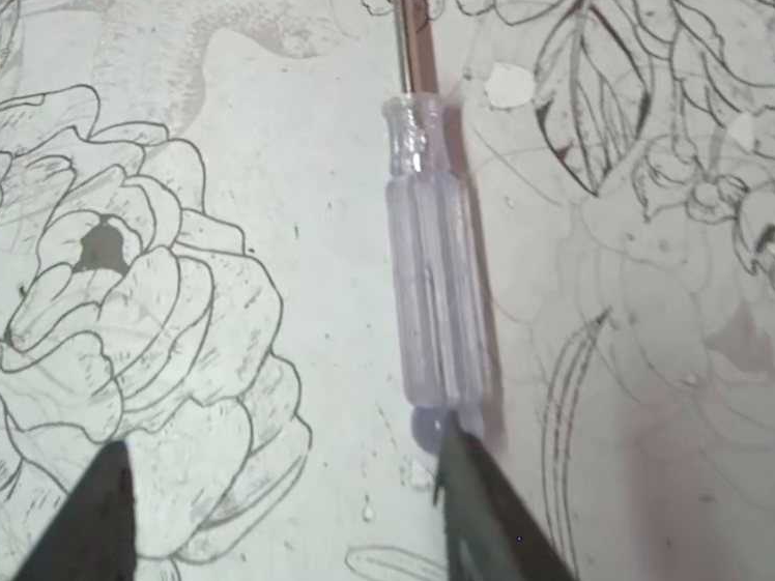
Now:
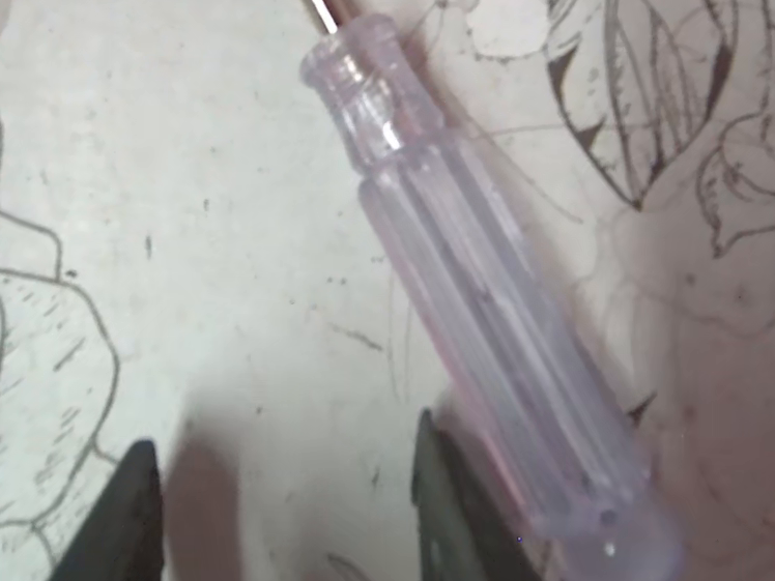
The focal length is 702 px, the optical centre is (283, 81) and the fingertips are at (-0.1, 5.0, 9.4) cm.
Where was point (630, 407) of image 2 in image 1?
[595, 317]
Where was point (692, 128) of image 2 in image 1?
[628, 145]
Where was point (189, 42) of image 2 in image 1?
[313, 109]
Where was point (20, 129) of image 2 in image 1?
[215, 166]
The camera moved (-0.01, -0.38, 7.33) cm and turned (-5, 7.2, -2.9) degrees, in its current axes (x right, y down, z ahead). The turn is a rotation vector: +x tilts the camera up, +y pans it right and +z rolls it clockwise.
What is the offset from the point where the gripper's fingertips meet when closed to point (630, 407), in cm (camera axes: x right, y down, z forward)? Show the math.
In image 1: (595, 317)
Lens distortion: small
Corrected for the turn = (595, 317) rotated by (5, -7.2, 2.9) degrees = (478, 254)
Disparity in y = 254 − 407 = -153 px
Pixels from centre = 254 − 81 = 173 px
Depth = (focal length × move down − pixels from centre × move ahead) ÷ disparity = (702 × (-0.38) − 173 × 7.33) ÷ (-153) = (-266.76 − 1268.09) ÷ (-153) = -1534.85 ÷ (-153) = 10.0 cm
Right of the camera ≈ 5.0 cm
Down from the camera ≈ 4.4 cm
From the fingertips = (right, down, depth) − fingertips = (5.0, 4.4, 10.0) − (-0.1, 5.0, 9.4) = (5.1, -0.6, 0.6) cm
Is that point where the fingertips would close? no
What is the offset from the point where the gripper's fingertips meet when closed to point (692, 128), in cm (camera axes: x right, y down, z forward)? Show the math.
In image 1: (628, 145)
Lens distortion: small
Corrected for the turn = (628, 145) rotated by (5, -7.2, 2.9) degrees = (521, 96)
Disparity in x = 521 − 692 = -171 px
Pixels from centre = 521 − 283 = 238 px
Depth = (focal length × move right − pixels from centre × move ahead) ÷ disparity = (702 × (-0.01) − 238 × 7.33) ÷ (-171) = (-7.02 − 1744.54) ÷ (-171) = -1751.56 ÷ (-171) = 10.2 cm
Right of the camera = (x − centre x) × depth ÷ focal length = (692 − 283) × 10.2 ÷ 702 = 5.9 cm
Down from the camera = (y − centre y) × depth ÷ focal length = (128 − 81) × 10.2 ÷ 702 = 0.7 cm
From the fingertips = (right, down, depth) − fingertips = (5.9, 0.7, 10.2) − (-0.1, 5.0, 9.4) = (6.0, -4.3, 0.8) cm
Is that point where the fingertips would close? no
